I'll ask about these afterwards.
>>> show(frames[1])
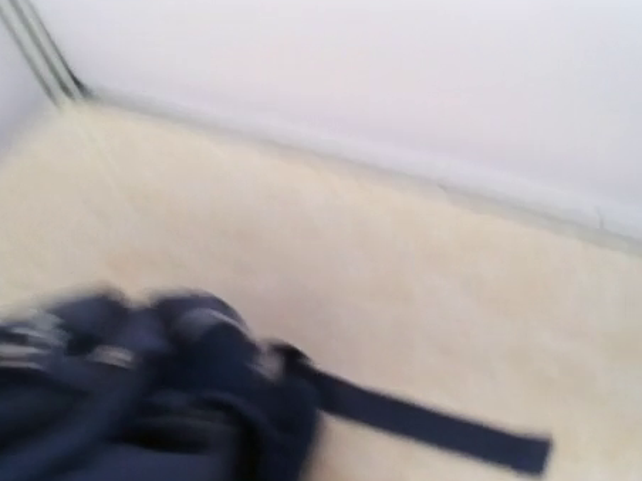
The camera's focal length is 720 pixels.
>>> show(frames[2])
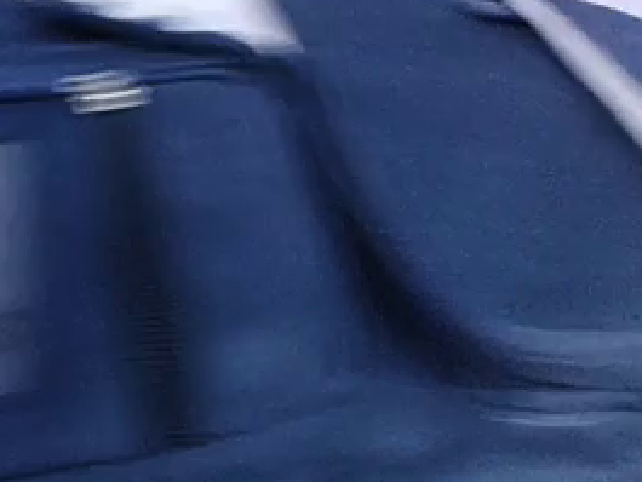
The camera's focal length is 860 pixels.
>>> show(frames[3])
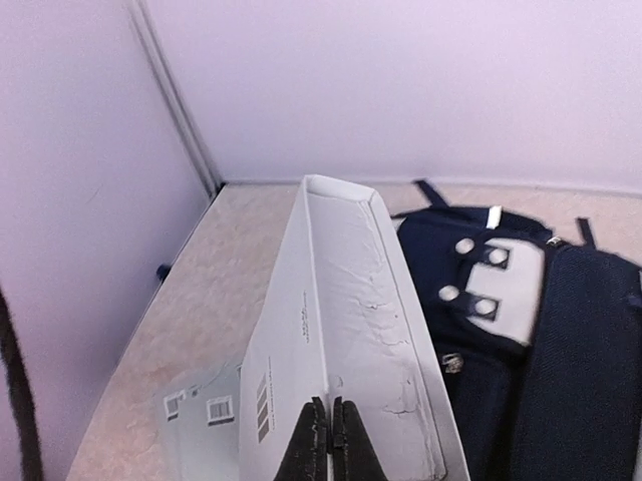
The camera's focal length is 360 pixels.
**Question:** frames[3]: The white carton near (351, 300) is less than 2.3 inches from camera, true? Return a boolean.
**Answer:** false

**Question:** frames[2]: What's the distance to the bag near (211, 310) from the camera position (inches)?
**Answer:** roughly 7.4 inches

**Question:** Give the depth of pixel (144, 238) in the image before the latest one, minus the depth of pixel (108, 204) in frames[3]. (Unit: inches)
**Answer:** -11.6 inches

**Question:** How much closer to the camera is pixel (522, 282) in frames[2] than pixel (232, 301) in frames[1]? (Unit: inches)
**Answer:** 12.5 inches

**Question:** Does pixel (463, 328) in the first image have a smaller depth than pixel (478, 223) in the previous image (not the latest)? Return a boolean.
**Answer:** false

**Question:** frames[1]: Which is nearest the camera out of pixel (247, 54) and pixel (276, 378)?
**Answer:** pixel (276, 378)

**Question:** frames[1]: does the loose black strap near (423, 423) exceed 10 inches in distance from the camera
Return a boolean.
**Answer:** true

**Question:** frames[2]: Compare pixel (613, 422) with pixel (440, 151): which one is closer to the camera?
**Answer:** pixel (613, 422)

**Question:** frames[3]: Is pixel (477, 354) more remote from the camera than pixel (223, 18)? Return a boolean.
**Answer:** false

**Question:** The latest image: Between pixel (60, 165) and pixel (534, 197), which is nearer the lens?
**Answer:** pixel (60, 165)

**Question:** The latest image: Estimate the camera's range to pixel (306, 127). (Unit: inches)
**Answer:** roughly 23.7 inches

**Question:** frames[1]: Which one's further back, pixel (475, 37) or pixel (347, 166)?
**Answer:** pixel (347, 166)

